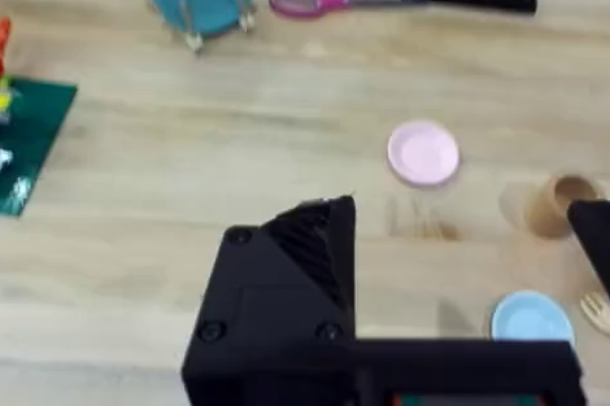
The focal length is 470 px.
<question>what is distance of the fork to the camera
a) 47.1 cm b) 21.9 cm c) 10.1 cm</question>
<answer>a</answer>
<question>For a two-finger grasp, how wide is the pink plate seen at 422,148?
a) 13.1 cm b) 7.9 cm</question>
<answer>b</answer>
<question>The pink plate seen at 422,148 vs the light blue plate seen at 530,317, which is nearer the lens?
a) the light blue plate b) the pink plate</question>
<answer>a</answer>
